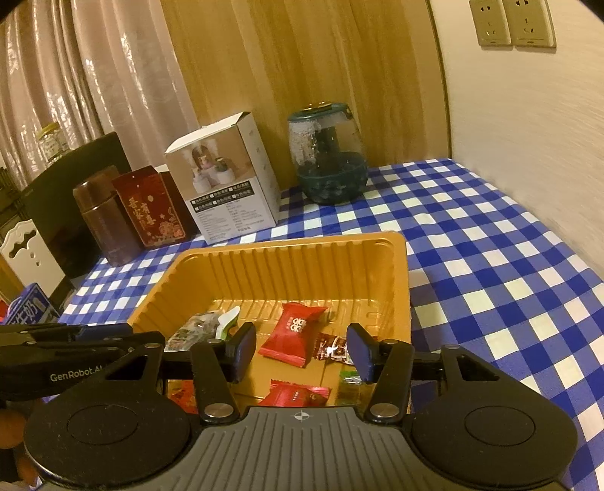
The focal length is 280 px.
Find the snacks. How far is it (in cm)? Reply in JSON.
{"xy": [293, 334], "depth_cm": 25.1}
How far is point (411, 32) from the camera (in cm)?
38.2
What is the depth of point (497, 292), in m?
0.243
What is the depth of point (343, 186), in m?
0.445
